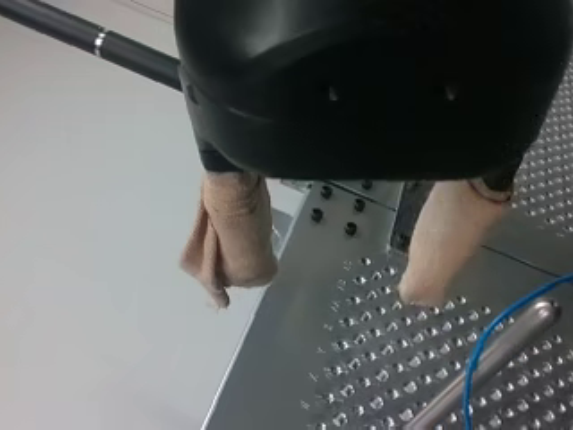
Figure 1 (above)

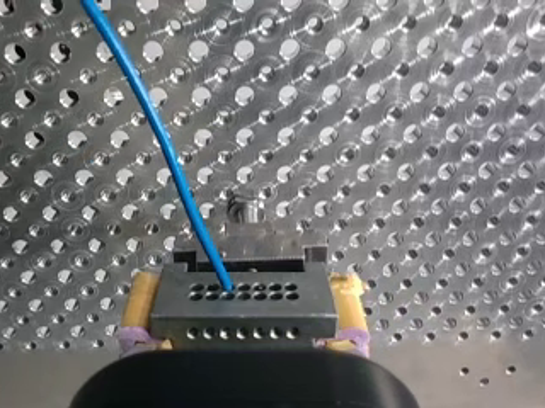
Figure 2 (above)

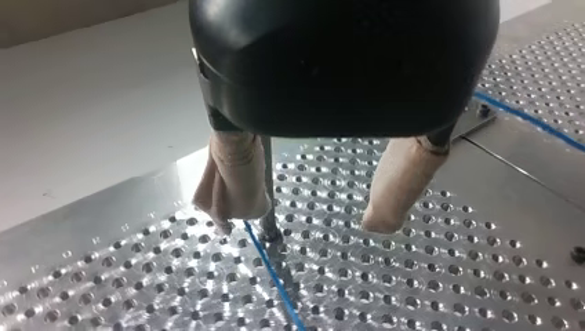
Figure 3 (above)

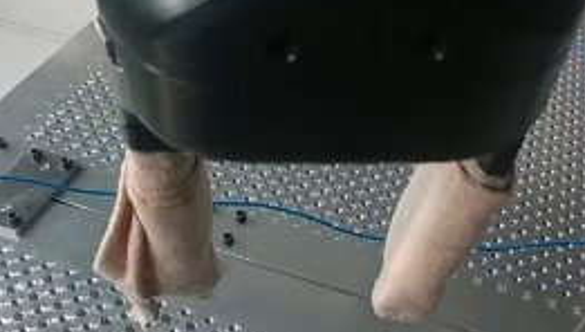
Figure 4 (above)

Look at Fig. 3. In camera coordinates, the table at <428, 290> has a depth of 263 millimeters.
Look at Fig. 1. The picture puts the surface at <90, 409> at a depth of 309 millimeters.
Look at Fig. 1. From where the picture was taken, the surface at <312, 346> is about 358 millimeters away.
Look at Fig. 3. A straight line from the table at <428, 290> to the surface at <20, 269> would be 264 millimeters long.
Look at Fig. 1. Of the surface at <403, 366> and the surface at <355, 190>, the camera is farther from the surface at <355, 190>.
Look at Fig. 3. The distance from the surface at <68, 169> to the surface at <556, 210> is 386 millimeters.
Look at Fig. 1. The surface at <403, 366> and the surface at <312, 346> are 65 millimeters apart.
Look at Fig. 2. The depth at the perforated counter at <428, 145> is 259 millimeters.
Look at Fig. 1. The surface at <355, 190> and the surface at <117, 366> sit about 242 millimeters from each other.
